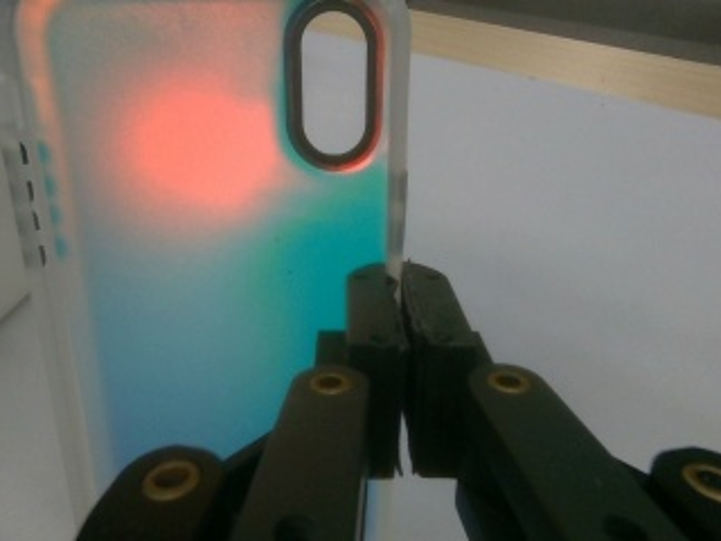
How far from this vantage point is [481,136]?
1.029 ft

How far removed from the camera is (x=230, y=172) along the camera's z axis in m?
0.088

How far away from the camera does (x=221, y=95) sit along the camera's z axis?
0.277ft

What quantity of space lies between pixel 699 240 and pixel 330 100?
0.792 ft

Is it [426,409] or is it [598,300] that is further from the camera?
[598,300]

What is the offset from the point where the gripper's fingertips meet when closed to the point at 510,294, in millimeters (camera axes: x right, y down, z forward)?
(68, 5, 132)

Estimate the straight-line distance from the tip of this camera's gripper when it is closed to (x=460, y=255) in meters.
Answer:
0.156

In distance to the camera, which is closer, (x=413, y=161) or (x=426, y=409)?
(x=426, y=409)

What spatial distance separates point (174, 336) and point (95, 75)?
4.9 centimetres

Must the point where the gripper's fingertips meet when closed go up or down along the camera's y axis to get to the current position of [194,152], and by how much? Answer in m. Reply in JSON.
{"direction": "up", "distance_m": 0.028}

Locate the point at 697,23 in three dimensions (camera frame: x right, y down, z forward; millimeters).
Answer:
(1026, -753, 1506)

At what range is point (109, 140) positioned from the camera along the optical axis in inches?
3.32

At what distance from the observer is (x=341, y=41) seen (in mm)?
392

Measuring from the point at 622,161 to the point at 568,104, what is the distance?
58 millimetres

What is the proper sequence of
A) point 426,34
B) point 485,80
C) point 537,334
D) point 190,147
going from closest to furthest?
point 190,147 → point 537,334 → point 485,80 → point 426,34

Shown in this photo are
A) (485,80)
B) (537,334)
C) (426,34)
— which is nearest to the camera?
(537,334)

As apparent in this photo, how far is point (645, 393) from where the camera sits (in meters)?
0.211

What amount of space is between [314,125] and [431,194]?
0.102 m

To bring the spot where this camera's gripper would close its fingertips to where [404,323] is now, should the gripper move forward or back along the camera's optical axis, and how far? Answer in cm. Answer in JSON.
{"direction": "back", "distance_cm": 3.9}

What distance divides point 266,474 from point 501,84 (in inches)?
13.77

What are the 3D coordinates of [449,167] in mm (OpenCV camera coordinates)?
(54, -62, 299)

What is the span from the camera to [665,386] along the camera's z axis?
212mm

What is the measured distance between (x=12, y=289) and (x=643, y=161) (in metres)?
0.356

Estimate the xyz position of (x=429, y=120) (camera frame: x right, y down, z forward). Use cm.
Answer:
(4.6, -10.0, 32.6)

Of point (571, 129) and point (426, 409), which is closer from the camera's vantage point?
point (426, 409)

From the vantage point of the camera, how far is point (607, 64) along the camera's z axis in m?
0.373

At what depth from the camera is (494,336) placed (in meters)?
0.231
